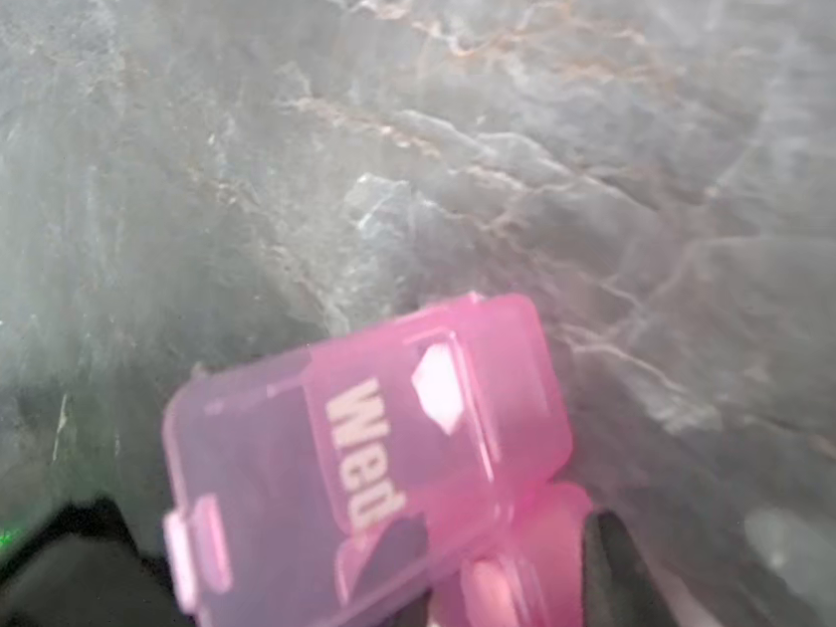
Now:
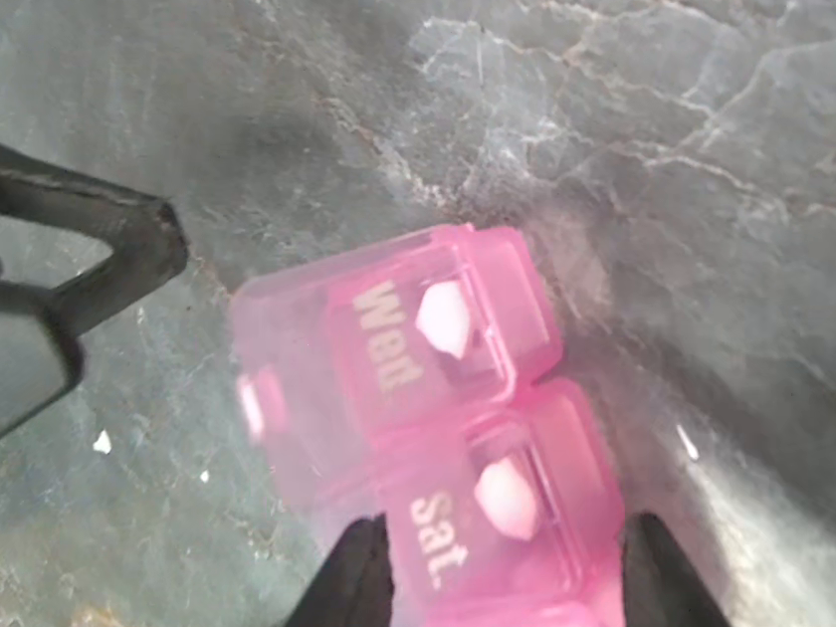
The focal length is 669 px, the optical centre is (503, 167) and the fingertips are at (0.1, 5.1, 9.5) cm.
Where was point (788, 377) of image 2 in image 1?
[730, 607]
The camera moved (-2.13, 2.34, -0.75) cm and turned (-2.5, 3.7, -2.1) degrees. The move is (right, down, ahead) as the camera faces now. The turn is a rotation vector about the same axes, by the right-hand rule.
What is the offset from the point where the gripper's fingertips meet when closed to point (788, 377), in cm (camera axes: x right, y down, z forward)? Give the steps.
Same point in image 1: (730, 607)
Lens distortion: small
Without the rotation = (730, 607) rotated by (2.5, -3.7, 2.1) degrees = (663, 566)
Parallax in y = 566 − 377 = 189 px
Pixels from centre = 566 − 167 = 399 px
Depth = (focal length × move down − pixels from centre × move ahead) / parallax = (669 × 2.34 − 399 × (-0.75)) / 189 = (1565.46 − (-299.25)) / 189 = 1864.71 / 189 = 9.9 cm
Right of the camera ≈ 4.2 cm
Down from the camera ≈ 2.9 cm
Offset = (right, down, depth) − fingertips = (4.2, 2.9, 9.9) − (0.1, 5.1, 9.5) = (4.1, -2.2, 0.4) cm
Between the fingers? maybe
